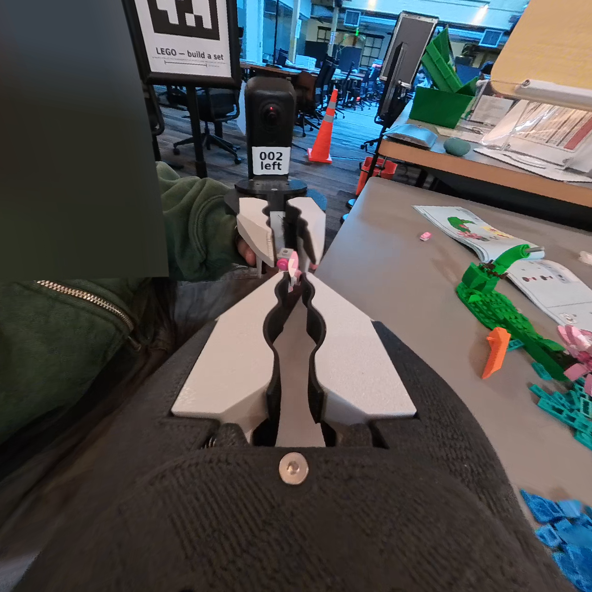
What distance is the framed sign at x=187, y=35 from the camera at? Approximately 0.577 m
distance from the framed sign at x=187, y=35 to the printed booklet at x=480, y=243? Approximately 0.778 m
I need to know: is the spot at pixel x=219, y=4 over 1.2 m from the camera? (yes/no) No
Which is nearer to us in this shot, the printed booklet at x=480, y=243 or the spot at pixel x=464, y=49? The printed booklet at x=480, y=243
For this photo, is the spot at pixel x=310, y=186 or the spot at pixel x=548, y=318 closer to the camera? The spot at pixel x=548, y=318
please estimate depth for the spot at pixel x=386, y=176 Approximately 2.398 m
Any idea how far the spot at pixel x=376, y=281 is from the spot at pixel x=548, y=318? Approximately 0.213 m
Work out how far the spot at pixel x=182, y=275 is from the camera's viewpoint. Approximately 0.343 m
